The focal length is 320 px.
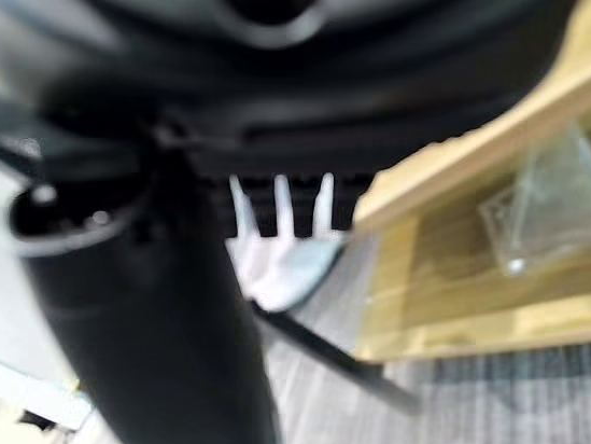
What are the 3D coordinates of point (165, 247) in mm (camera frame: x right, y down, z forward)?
(-24, 5, 60)

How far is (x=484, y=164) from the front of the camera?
164 mm

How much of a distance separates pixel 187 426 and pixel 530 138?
171 mm

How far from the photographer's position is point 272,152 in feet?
0.209

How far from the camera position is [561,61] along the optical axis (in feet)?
0.406

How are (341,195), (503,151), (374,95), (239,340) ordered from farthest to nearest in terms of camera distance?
(503,151) > (341,195) > (239,340) > (374,95)

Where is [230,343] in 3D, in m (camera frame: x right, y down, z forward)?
(-0.015, 0.028, 0.073)

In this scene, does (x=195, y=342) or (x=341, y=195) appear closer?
(x=195, y=342)

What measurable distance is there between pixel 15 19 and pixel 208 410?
0.250ft

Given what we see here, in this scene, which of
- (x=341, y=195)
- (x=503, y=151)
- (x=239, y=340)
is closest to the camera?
(x=239, y=340)

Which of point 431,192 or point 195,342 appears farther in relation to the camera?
point 431,192

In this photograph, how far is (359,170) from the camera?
0.071 metres

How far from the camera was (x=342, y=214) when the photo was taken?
12.7 centimetres

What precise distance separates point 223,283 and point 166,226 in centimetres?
1.9

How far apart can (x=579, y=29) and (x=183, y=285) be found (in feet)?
0.538

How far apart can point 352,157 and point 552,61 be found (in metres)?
0.036

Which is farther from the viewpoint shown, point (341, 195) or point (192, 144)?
point (341, 195)

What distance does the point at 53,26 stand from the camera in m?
0.042

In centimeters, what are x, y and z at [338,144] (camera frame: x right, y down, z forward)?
(0.8, -1.5, 6.2)

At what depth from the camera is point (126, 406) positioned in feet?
0.217

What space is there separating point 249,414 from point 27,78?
0.265 feet

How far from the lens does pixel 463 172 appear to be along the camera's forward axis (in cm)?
17.2

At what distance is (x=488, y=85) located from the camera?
0.169ft
